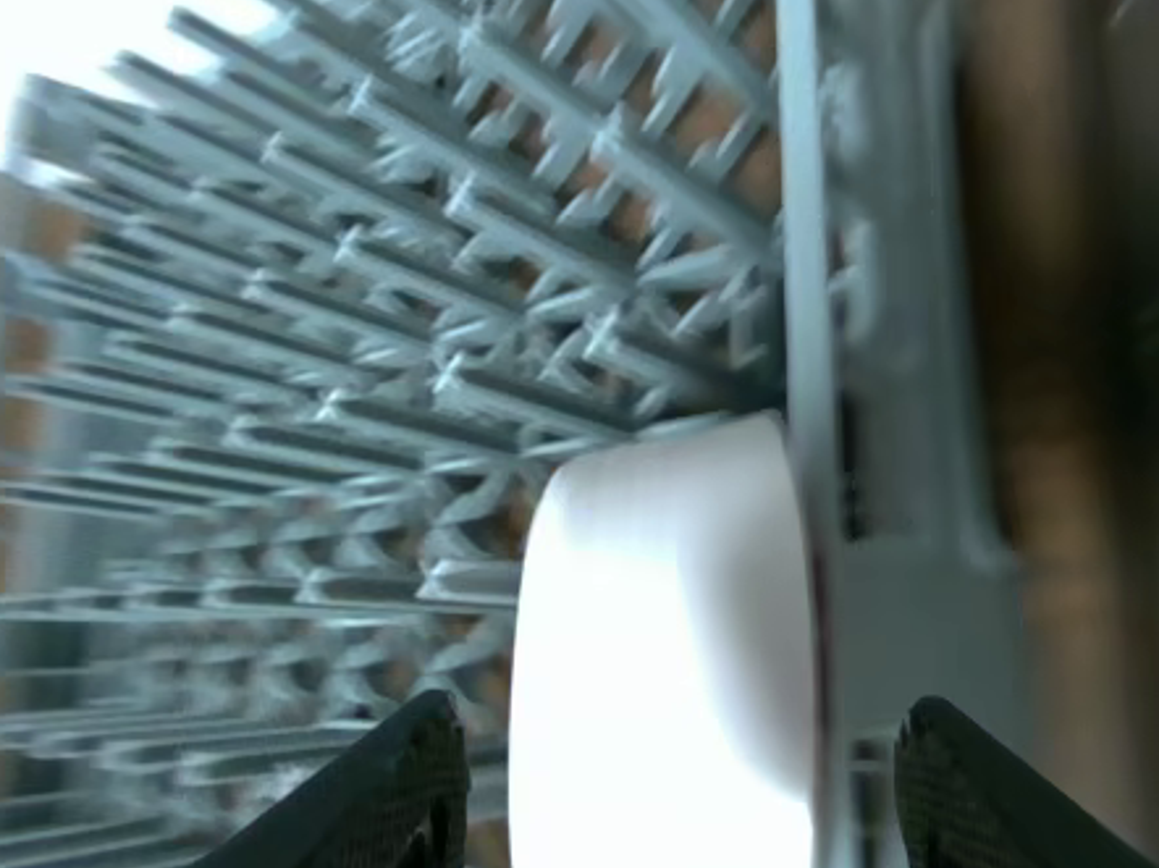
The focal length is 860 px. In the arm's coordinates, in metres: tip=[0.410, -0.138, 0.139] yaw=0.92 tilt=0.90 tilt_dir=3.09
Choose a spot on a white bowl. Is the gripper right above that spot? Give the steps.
White bowl: pixel (664, 630)
Going straight down, the gripper lands at: (806, 721)
Offset right in the image ≈ -0.021 m
Offset up in the image ≈ 0.013 m
Image right, in the arm's axes = (cos(yaw), sin(yaw)) = (cos(0.92), sin(0.92)) = (0.606, 0.796)
Image up, in the arm's axes = (-sin(yaw), cos(yaw)) = (-0.796, 0.606)
Move = offset right × image right + offset up × image up = -0.021 × (0.606, 0.796) + 0.013 × (-0.796, 0.606) = (-0.023, -0.009) m
Goal = tip + move = (0.410, -0.138) + (-0.023, -0.009) = (0.387, -0.147) m
Distance to move = √((-0.023)² + (-0.009)²) = 0.025 m
Lined up (within 0.02 m)? 0.025 ≥ 0.02, so no
